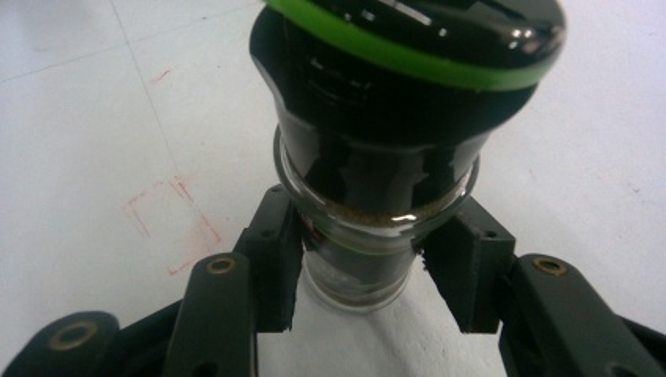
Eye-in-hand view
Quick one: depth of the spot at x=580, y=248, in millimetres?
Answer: 139 mm.
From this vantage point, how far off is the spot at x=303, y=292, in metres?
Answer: 0.131 m.
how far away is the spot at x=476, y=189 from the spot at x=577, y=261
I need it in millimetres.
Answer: 48 mm.
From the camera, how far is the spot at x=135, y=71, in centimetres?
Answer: 19.5 cm.
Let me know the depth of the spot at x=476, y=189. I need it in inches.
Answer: 6.1 in.
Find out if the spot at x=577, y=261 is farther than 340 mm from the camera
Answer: No.
